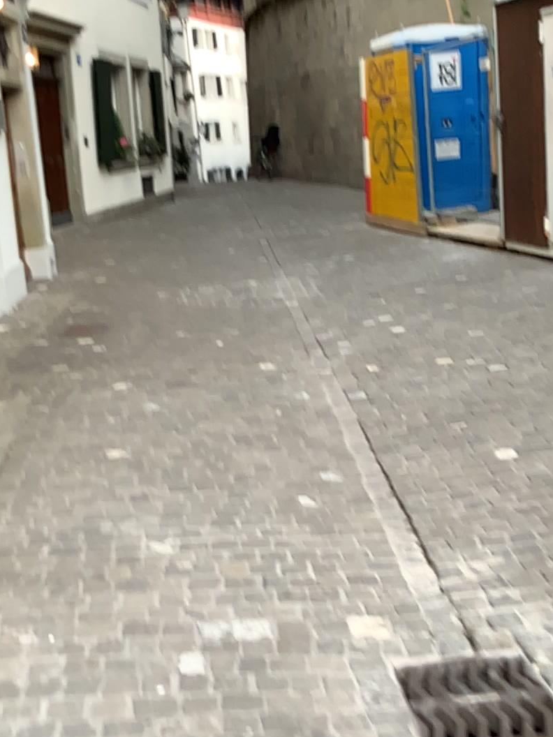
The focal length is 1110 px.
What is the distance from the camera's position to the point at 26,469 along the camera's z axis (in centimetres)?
487

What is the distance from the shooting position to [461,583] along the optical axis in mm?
3583

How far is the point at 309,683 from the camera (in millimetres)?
2941

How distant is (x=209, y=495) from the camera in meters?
4.46

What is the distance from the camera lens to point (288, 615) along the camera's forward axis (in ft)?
11.1

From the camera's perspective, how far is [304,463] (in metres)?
4.83
